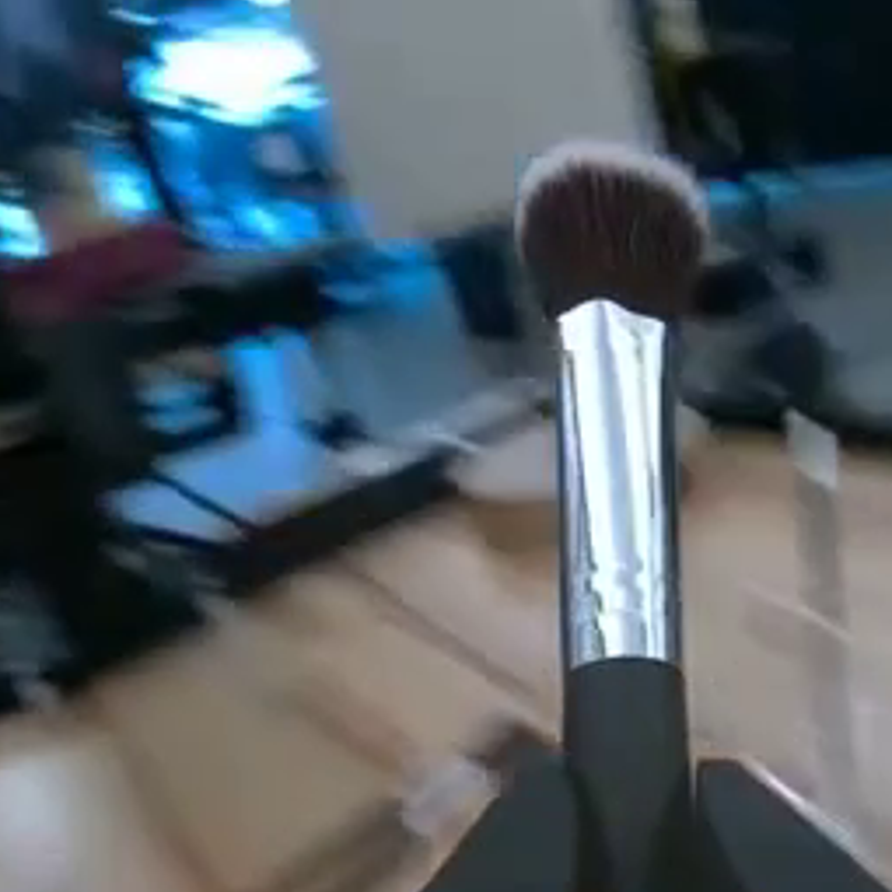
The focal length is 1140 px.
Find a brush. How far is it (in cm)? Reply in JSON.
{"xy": [610, 215], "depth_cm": 12.1}
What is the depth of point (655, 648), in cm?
10.5
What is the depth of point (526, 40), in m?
0.496
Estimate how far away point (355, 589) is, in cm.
63.4
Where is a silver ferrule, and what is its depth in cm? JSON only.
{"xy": [620, 428], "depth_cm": 11.3}
